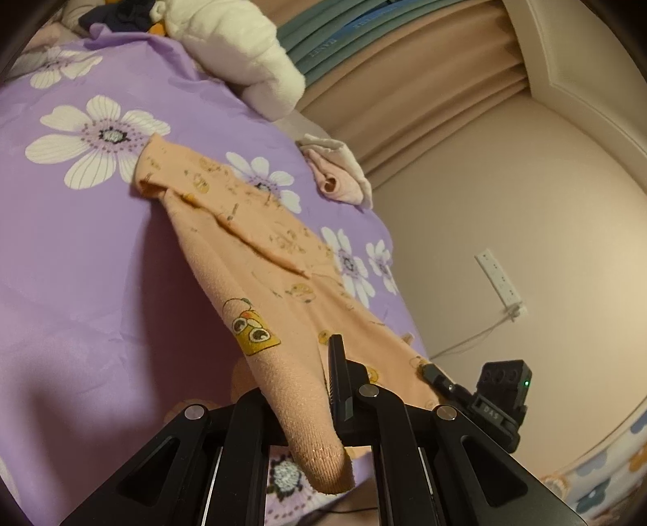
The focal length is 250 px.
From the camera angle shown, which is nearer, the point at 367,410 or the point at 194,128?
the point at 367,410

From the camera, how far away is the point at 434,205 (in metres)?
1.454

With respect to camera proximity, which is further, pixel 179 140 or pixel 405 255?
pixel 405 255

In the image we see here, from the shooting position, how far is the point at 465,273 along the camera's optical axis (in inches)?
46.42

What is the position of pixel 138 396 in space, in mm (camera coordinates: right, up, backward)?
(-133, -92, -124)

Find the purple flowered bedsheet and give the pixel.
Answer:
[80, 284]

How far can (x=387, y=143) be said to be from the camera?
156.3 centimetres

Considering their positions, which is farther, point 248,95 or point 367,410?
point 248,95

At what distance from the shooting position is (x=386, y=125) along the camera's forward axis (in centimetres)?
143.8

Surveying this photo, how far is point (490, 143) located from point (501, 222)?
649 mm

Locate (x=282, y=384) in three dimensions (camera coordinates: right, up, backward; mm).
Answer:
(-14, -40, -76)

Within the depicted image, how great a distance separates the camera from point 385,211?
66.05 inches

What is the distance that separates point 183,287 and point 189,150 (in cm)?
24.4

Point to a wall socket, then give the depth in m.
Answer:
[500, 279], 1.045 m

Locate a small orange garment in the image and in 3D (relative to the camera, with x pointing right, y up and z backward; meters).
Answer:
(251, 251), at (-0.099, 0.017, -0.337)

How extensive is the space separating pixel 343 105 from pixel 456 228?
0.976 metres

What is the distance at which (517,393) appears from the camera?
20.2 cm

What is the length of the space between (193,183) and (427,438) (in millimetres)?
355

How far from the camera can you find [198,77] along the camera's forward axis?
424 mm

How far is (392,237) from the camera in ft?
5.128
